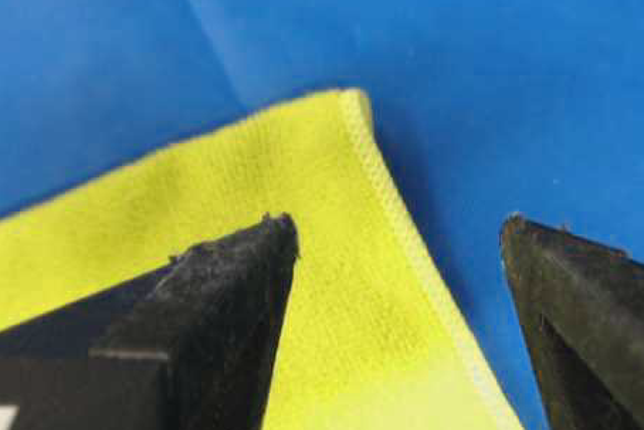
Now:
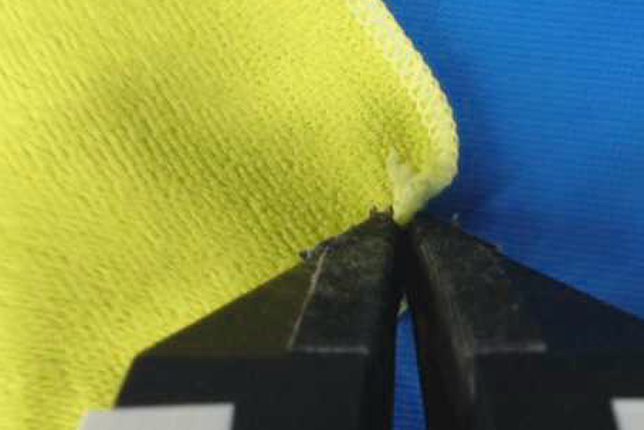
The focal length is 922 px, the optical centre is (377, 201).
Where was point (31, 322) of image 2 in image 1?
out of view
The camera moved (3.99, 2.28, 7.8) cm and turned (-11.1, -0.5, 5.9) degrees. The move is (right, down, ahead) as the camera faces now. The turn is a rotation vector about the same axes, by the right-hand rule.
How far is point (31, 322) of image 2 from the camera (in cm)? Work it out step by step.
Match in image 1: out of view, so can't triangulate
Depth by eye ≈ 17.2 cm
